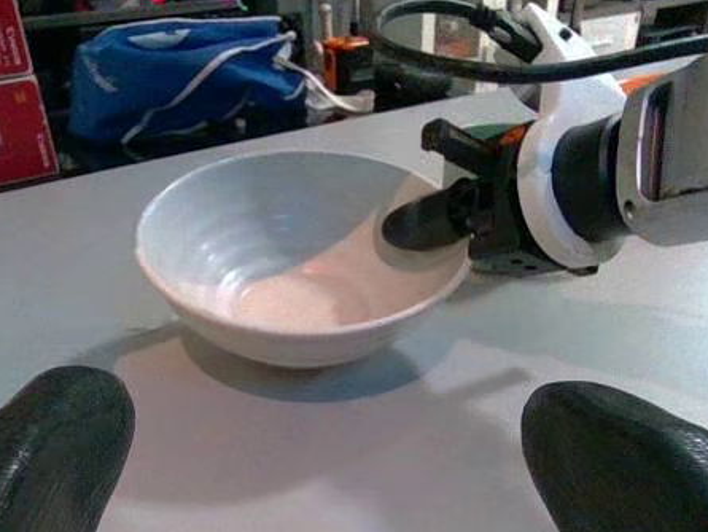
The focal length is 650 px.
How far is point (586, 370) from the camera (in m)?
0.316
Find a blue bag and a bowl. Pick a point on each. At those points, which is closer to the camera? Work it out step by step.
Blue bag: pixel (169, 75), depth ≈ 79.2 cm
Bowl: pixel (264, 250), depth ≈ 38.5 cm
Depths: 38.5 < 79.2
Answer: bowl
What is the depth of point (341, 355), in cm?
29.6
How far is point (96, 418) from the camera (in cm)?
8.7
